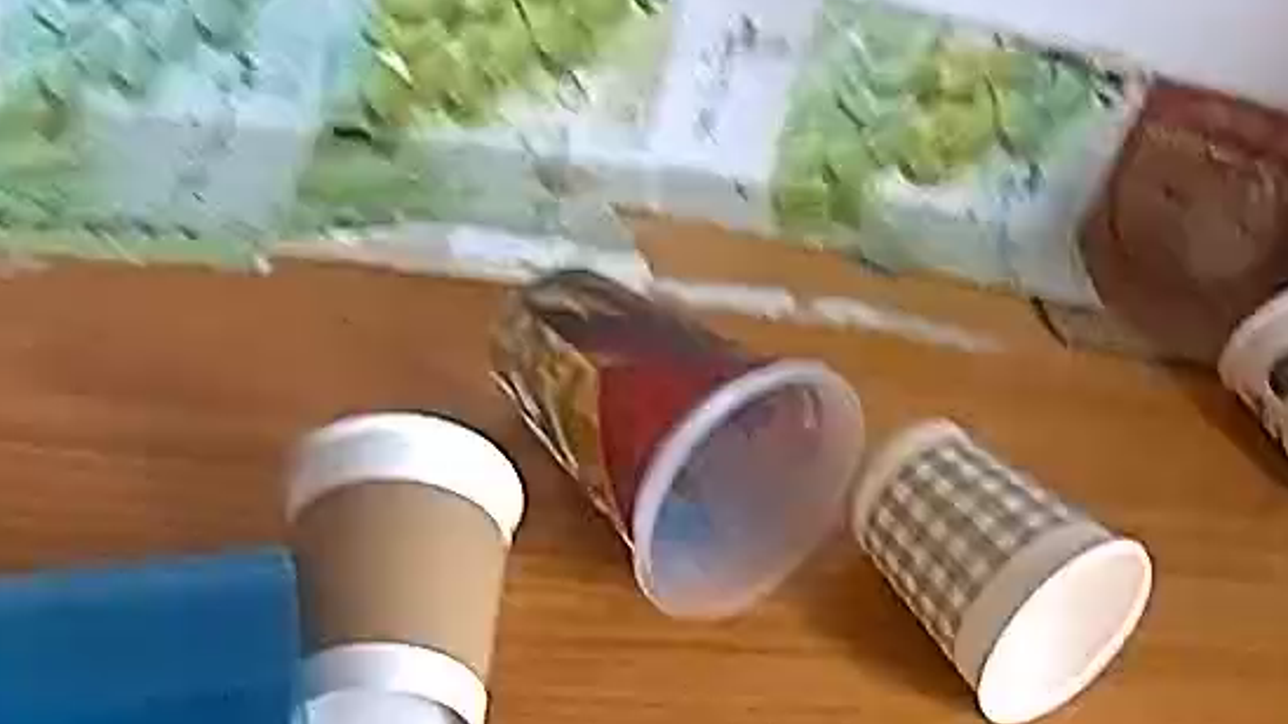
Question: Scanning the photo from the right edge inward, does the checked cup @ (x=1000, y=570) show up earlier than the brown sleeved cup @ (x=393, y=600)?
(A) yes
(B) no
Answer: A

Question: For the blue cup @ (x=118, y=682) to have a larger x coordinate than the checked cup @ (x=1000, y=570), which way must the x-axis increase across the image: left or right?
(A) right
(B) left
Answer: B

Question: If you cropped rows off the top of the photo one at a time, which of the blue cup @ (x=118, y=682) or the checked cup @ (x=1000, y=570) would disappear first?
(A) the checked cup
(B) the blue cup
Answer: A

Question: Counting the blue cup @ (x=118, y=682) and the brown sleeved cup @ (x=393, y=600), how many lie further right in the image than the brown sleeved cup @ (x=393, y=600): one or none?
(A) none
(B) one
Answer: A

